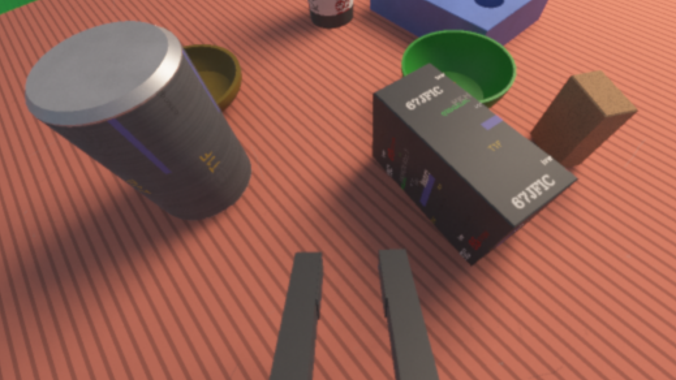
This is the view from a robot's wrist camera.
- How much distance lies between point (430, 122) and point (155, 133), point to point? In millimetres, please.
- 144 millimeters
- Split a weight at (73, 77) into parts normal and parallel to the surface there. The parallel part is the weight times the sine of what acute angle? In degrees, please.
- 0 deg
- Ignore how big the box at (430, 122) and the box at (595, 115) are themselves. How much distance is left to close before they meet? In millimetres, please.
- 57 millimeters
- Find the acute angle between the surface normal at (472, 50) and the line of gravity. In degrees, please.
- 71 deg
